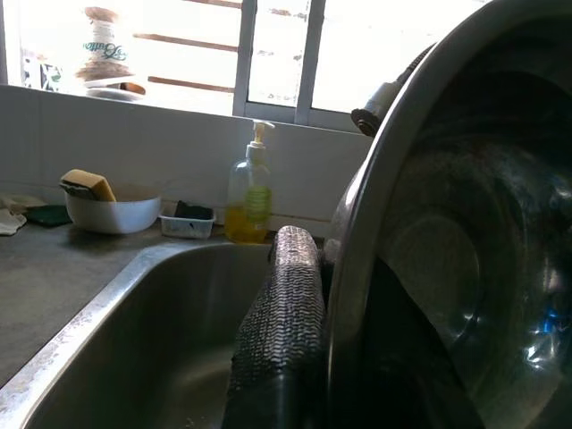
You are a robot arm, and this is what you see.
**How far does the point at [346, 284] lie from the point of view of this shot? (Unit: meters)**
0.064 m

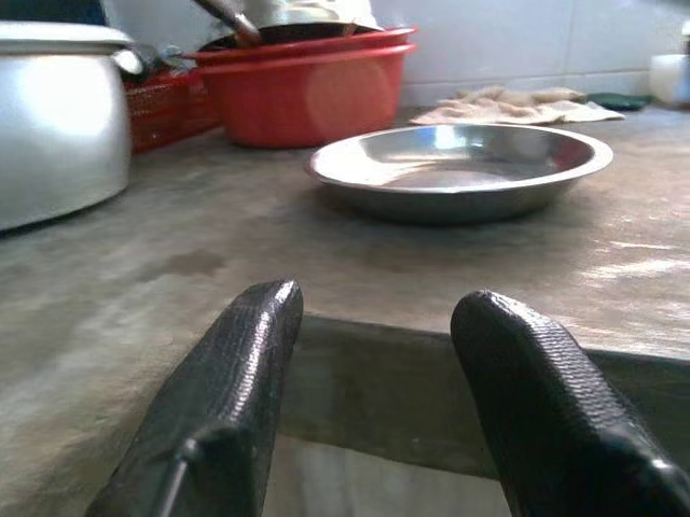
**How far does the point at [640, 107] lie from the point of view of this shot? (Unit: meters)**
0.525 m

